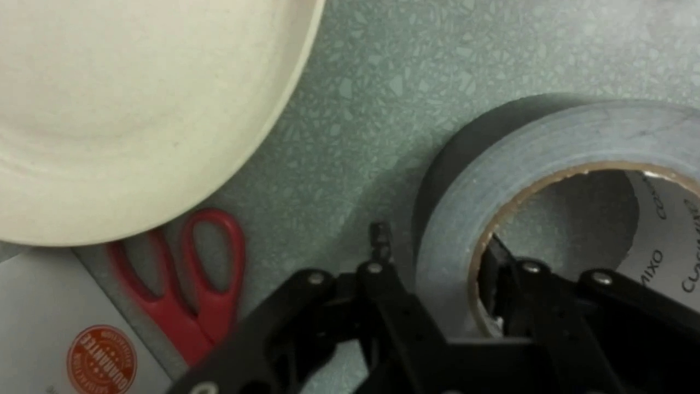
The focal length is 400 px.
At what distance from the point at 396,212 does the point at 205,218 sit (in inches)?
3.59

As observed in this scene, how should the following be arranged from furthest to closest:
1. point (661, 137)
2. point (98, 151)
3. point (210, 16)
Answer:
point (98, 151) → point (210, 16) → point (661, 137)

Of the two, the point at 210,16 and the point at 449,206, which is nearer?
the point at 449,206

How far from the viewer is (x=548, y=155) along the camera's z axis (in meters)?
0.12

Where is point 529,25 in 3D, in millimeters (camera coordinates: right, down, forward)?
(69, -67, 156)

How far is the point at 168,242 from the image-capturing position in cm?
20.5

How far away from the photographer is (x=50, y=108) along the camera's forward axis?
185mm

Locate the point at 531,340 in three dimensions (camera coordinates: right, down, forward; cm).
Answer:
(4.3, 3.4, 9.6)

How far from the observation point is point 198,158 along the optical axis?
0.17 m

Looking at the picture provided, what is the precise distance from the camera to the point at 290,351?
102mm

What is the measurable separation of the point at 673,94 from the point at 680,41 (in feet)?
0.06

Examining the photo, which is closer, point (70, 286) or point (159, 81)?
point (159, 81)

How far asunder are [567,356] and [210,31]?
0.17 m

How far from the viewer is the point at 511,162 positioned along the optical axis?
121 mm

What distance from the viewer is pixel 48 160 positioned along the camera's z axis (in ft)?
0.62

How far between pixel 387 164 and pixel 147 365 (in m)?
0.17

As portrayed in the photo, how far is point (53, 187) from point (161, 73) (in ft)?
0.25

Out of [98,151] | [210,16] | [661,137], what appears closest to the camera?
[661,137]

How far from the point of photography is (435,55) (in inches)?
6.45

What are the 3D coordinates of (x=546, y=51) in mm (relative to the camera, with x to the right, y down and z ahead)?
(77, -58, 158)

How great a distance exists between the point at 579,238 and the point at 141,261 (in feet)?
0.71

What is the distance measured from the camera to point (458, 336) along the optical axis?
14.8 centimetres
